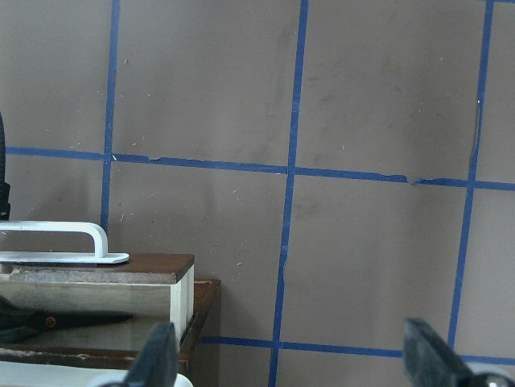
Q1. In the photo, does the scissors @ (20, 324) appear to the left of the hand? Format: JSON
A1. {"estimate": true}

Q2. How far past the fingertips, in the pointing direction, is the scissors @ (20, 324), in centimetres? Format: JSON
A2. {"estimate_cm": 20.9}

